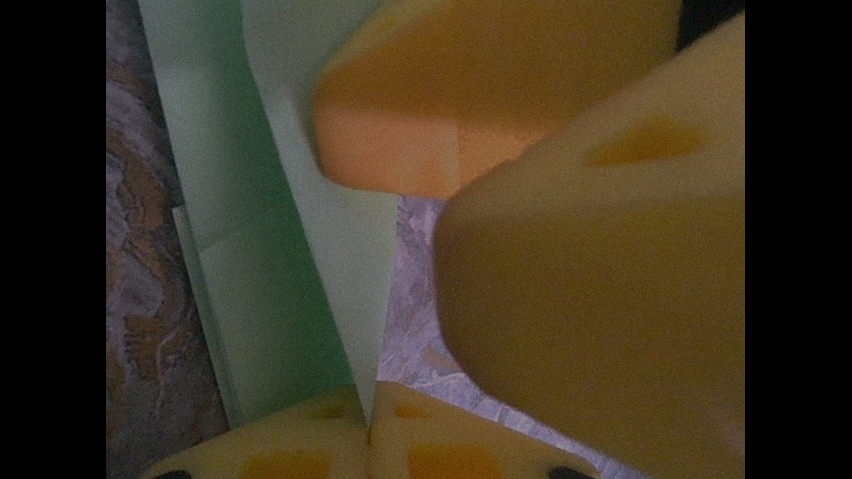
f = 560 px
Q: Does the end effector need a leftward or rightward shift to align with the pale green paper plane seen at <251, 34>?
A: left
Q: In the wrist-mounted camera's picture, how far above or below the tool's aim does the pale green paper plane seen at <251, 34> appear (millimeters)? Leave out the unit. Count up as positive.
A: 61
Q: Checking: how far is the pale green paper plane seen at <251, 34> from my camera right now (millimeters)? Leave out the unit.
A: 71
